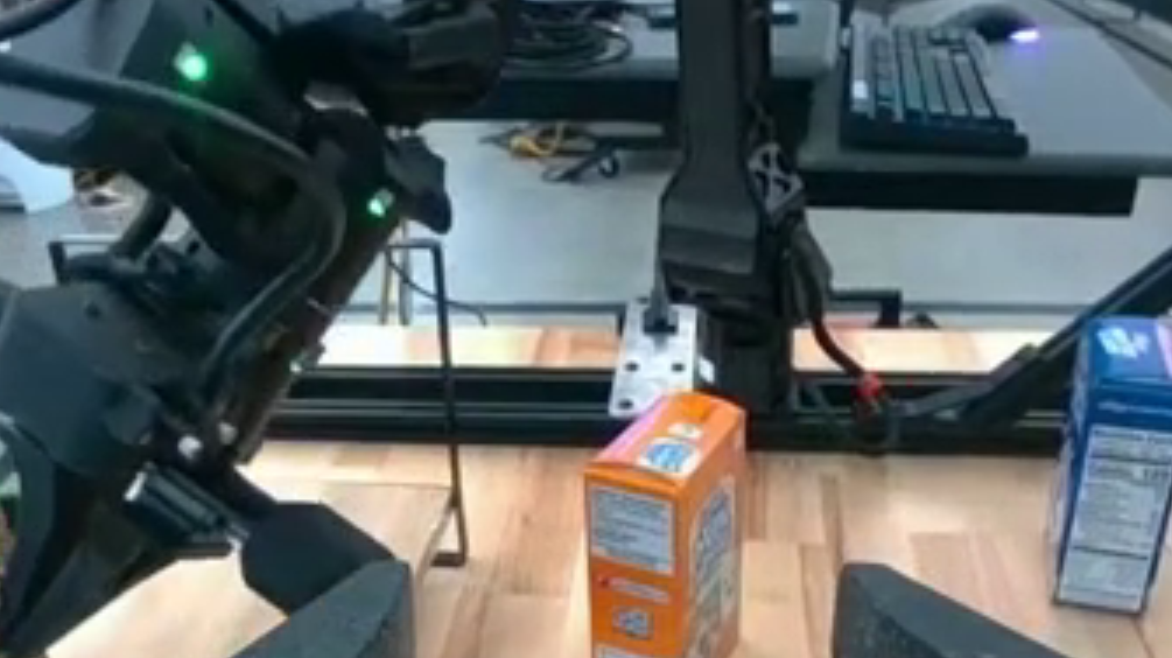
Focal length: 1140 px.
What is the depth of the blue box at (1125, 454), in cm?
53.7
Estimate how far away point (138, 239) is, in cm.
35.8
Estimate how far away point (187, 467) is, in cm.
35.5
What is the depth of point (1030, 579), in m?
0.567
